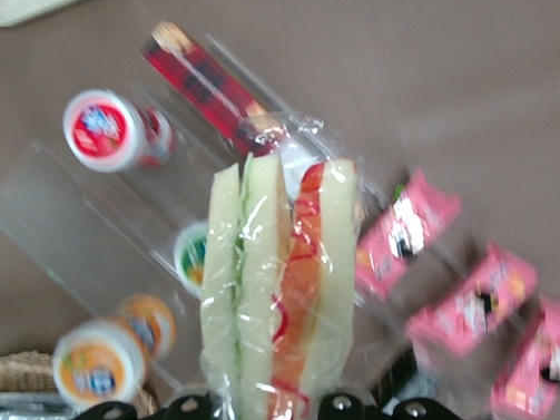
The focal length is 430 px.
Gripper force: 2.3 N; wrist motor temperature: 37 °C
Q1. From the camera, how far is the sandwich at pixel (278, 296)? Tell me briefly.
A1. Somewhere near 12.9cm.

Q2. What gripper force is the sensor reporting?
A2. The gripper force is 2.3 N.

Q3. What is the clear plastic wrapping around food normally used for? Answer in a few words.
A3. Keeping food fresh and clean

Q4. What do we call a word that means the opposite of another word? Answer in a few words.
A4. An antonym

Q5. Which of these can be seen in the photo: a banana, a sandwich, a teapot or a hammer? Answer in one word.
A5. Sandwich

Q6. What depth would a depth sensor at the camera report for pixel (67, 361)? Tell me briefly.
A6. Roughly 28.2cm.

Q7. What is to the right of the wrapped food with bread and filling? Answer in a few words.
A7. A row of pink packets

